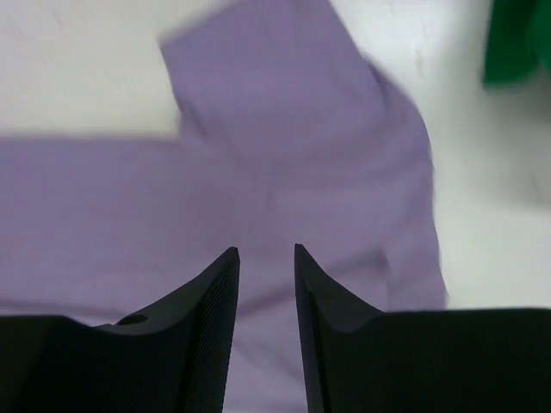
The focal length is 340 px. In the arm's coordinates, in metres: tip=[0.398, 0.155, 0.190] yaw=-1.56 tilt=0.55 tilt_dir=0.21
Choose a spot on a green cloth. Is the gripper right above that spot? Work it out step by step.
Green cloth: pixel (519, 38)
Going straight down, the gripper lands at: (294, 170)
Error right in the image ≈ 0.169 m
Error up in the image ≈ 0.103 m
Image right, in the arm's axes = (cos(yaw), sin(yaw)) = (cos(-1.56), sin(-1.56)) = (0.011, -1.000)
Image up, in the arm's axes = (-sin(yaw), cos(yaw)) = (1.000, 0.011)
Move = error right × image right + error up × image up = 0.169 × (0.011, -1.000) + 0.103 × (1.000, 0.011) = (0.105, -0.168) m
Target = tip + move = (0.398, 0.155) + (0.105, -0.168) = (0.503, -0.013) m
Length of the move = √(0.105² + (-0.168)²) = 0.198 m
Lined up (within 0.02 m)? 0.198 ≥ 0.02, so no
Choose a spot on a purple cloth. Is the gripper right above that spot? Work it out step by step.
Purple cloth: pixel (301, 148)
Going straight down, the gripper lands at: (294, 170)
Error right in the image ≈ 0.007 m
Error up in the image ≈ 0.020 m
Image right, in the arm's axes = (cos(yaw), sin(yaw)) = (cos(-1.56), sin(-1.56)) = (0.011, -1.000)
Image up, in the arm's axes = (-sin(yaw), cos(yaw)) = (1.000, 0.011)
Move = error right × image right + error up × image up = 0.007 × (0.011, -1.000) + 0.020 × (1.000, 0.011) = (0.020, -0.007) m
Target = tip + move = (0.398, 0.155) + (0.020, -0.007) = (0.418, 0.148) m
Length of the move = √(0.020² + (-0.007)²) = 0.021 m
Lined up (within 0.02 m)? 0.021 ≥ 0.02, so no
